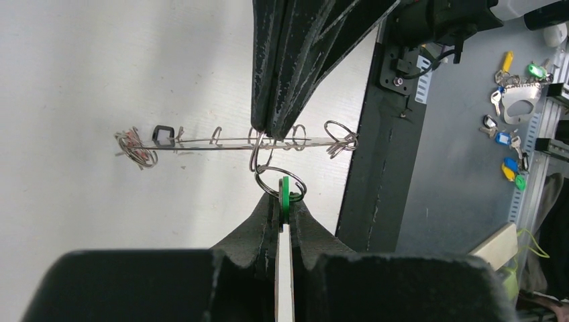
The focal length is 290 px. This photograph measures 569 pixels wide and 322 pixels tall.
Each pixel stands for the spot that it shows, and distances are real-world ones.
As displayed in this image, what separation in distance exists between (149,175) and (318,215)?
0.760ft

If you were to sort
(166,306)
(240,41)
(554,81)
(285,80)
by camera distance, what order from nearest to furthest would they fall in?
(166,306)
(285,80)
(240,41)
(554,81)

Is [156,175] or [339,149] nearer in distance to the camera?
[156,175]

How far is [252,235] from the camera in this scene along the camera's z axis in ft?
0.287

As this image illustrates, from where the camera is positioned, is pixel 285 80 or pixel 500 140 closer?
pixel 285 80

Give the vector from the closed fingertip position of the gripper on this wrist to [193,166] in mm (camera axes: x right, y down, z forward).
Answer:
(-110, -15, 194)

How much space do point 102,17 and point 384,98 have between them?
378 mm

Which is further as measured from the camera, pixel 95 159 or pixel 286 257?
pixel 95 159

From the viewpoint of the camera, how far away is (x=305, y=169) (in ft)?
1.340

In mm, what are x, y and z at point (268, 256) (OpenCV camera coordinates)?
(-5, 23, 72)

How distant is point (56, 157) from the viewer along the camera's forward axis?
0.286 m

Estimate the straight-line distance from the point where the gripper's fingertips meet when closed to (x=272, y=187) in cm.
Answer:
24.2

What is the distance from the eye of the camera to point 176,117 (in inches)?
12.95

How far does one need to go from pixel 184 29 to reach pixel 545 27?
0.744m

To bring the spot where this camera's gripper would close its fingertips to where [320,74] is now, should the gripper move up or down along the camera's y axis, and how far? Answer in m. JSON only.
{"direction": "up", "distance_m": 0.055}

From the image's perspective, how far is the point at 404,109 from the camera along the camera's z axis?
47.5 centimetres

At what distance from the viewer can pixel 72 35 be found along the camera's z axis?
0.280 m

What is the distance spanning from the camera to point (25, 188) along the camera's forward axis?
278 mm

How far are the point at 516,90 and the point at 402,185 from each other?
36.4 centimetres

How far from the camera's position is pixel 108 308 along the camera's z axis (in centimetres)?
3.0

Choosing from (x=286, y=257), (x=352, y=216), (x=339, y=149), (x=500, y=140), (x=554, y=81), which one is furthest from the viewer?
(x=554, y=81)

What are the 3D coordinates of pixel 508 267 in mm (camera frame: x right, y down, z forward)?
(504, 238, 657)

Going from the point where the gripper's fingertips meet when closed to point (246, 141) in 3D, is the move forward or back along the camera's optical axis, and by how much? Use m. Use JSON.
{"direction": "forward", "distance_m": 0.217}

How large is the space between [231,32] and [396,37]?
25.5 cm

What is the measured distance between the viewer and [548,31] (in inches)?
24.38

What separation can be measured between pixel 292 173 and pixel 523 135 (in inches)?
22.64

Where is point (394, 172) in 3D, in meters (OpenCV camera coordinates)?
(0.175, 0.015, 0.481)
